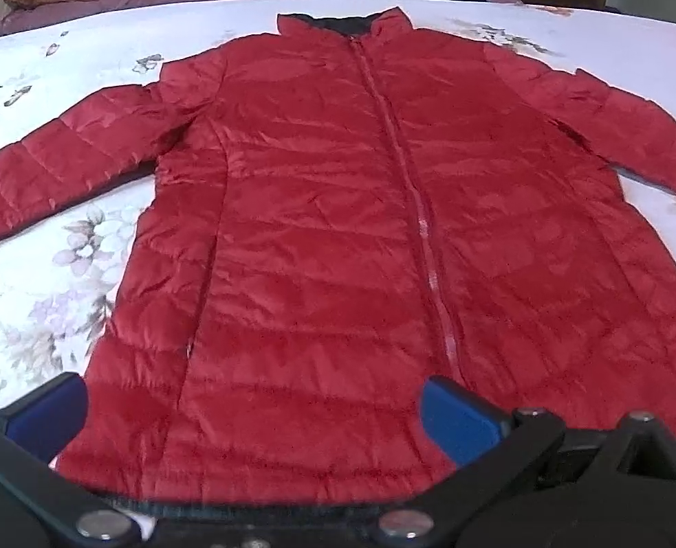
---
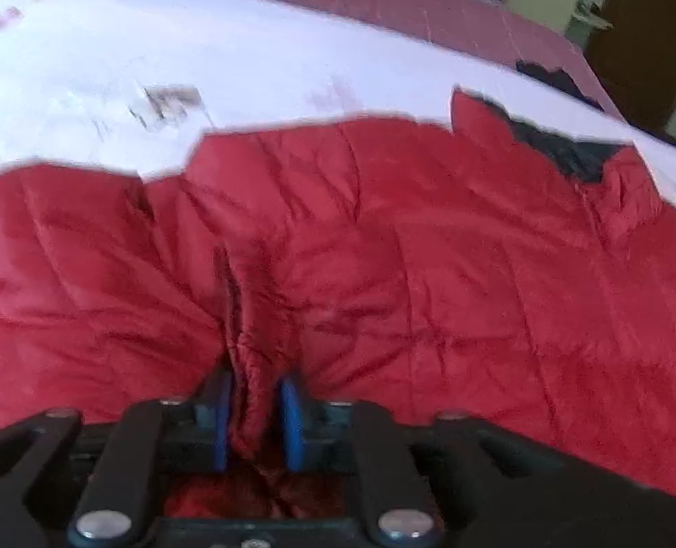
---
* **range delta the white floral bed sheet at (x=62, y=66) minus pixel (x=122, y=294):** 5 in.
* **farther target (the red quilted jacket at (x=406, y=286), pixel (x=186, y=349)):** The red quilted jacket at (x=406, y=286).
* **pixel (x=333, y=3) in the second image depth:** 50 in.
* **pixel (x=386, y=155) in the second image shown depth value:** 10 in.
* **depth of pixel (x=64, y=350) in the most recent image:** 5 in.
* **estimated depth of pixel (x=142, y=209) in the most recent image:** 8 in.
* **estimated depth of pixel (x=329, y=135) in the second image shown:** 10 in.
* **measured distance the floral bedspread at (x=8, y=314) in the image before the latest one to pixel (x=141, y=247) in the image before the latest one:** 5 in.
